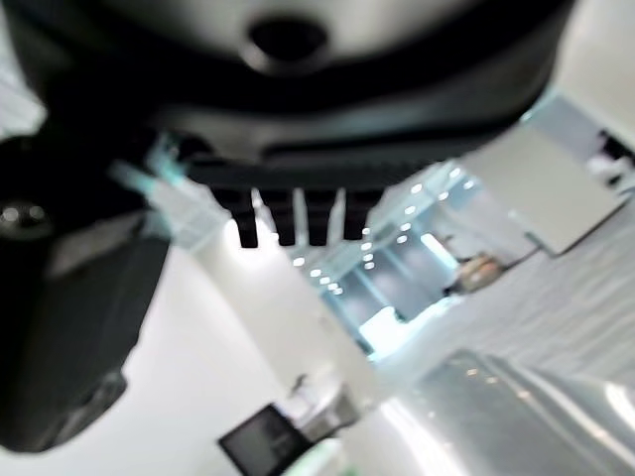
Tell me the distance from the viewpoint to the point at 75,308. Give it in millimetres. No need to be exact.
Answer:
The depth is 68 mm.
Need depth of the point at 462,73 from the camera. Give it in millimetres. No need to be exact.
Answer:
Approximately 49 mm.
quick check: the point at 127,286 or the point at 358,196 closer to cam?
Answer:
The point at 127,286 is nearer.
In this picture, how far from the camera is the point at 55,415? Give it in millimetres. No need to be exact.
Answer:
Approximately 78 mm.
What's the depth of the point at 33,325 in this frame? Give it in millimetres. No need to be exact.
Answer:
It's roughly 61 mm from the lens.
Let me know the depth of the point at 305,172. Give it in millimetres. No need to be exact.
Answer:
It's about 67 mm away.
